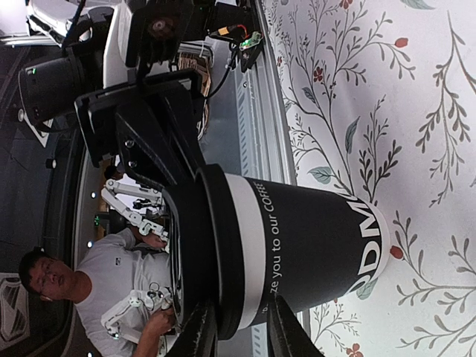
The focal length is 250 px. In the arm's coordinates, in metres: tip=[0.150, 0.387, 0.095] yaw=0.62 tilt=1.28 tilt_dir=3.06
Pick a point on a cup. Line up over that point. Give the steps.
Cup: pixel (304, 238)
Where the gripper would land: (297, 297)
Offset right in the image ≈ 0.007 m
Offset up in the image ≈ 0.027 m
Image right, in the arm's axes = (cos(yaw), sin(yaw)) = (cos(0.62), sin(0.62)) = (0.814, 0.581)
Image up, in the arm's axes = (-sin(yaw), cos(yaw)) = (-0.581, 0.814)
Move = offset right × image right + offset up × image up = 0.007 × (0.814, 0.581) + 0.027 × (-0.581, 0.814) = (-0.010, 0.026) m
Target = tip + move = (0.150, 0.387) + (-0.010, 0.026) = (0.140, 0.413) m
Length of the move = √((-0.010)² + 0.026²) = 0.028 m
Lined up to begin with (within 0.02 m)? 0.028 ≥ 0.02, so no
